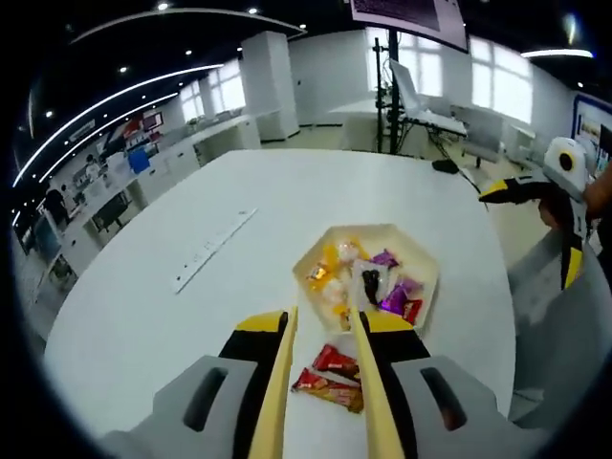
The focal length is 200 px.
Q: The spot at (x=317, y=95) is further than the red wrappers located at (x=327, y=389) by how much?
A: The spot at (x=317, y=95) is farther by 383 centimeters.
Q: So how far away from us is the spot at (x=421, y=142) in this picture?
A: Around 236 centimeters.
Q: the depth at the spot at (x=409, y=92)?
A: About 70 centimeters from the camera.
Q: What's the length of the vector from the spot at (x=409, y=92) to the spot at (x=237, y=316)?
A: Estimated: 100 centimeters.
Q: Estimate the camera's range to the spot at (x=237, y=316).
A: It's about 27 centimeters away.
